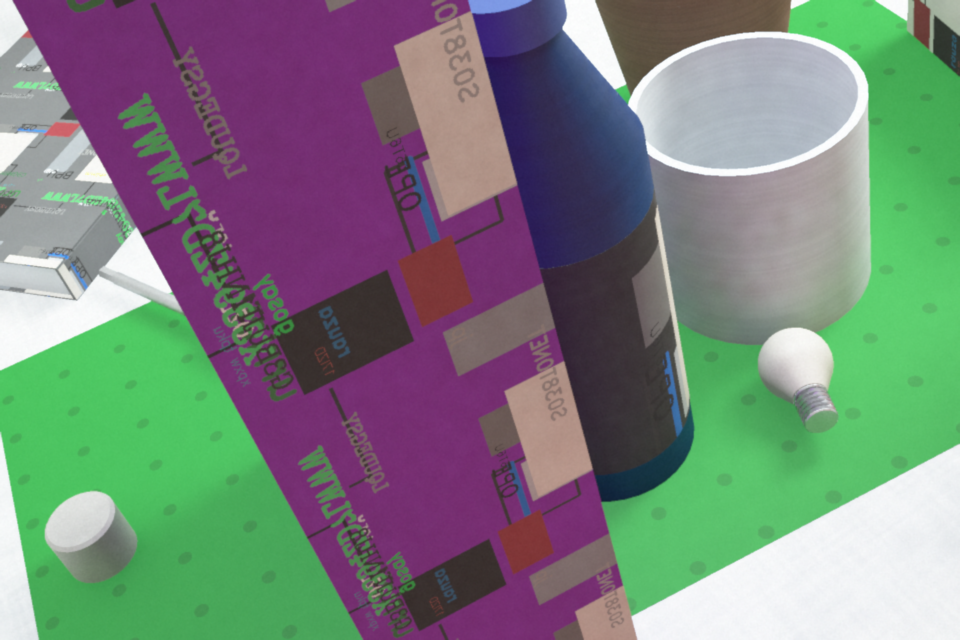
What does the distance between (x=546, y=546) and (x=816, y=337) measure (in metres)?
0.186

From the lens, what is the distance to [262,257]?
0.659 feet

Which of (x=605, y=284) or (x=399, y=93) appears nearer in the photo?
(x=399, y=93)

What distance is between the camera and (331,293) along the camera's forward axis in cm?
21.1

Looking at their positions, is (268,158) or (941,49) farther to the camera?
(941,49)

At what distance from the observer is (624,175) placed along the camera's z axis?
0.343 m

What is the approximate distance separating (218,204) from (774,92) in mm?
326

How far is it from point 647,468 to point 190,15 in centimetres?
27.8

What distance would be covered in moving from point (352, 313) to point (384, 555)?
0.207 ft

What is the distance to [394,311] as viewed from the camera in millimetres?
219

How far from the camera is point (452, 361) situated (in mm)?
232

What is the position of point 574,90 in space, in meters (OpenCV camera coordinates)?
(0.025, -0.060, 0.332)

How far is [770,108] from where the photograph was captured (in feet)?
1.571

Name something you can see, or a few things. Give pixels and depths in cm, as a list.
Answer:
- mug (763, 219): 41.9 cm
- bulb (800, 375): 42.0 cm

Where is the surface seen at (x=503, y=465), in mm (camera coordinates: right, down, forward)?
(5, 29, 255)

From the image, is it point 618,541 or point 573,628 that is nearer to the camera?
point 573,628

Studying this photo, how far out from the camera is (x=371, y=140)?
19.7 centimetres

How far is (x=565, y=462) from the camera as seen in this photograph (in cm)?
26.2
